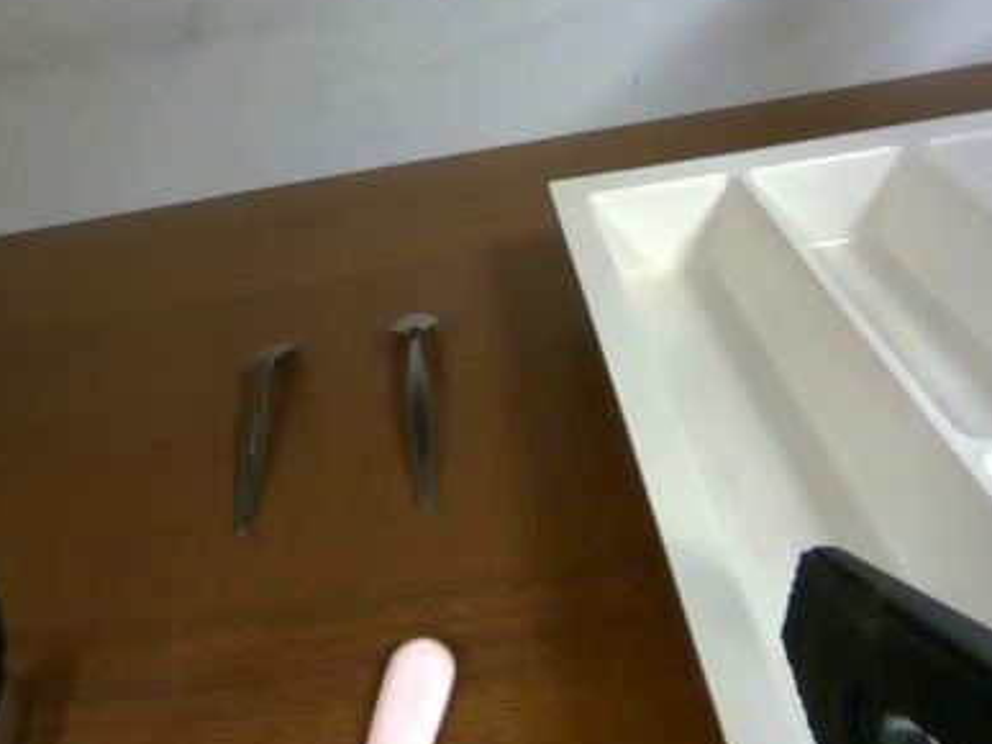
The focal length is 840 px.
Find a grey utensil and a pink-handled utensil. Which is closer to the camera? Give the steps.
Grey utensil: at (416, 324), depth ≈ 43.2 cm
Pink-handled utensil: at (416, 683), depth ≈ 25.7 cm
Compare the depths: 25.7 < 43.2
Closer: pink-handled utensil
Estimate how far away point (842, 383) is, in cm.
30.4
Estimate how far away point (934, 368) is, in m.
0.340
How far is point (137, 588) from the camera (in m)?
0.319
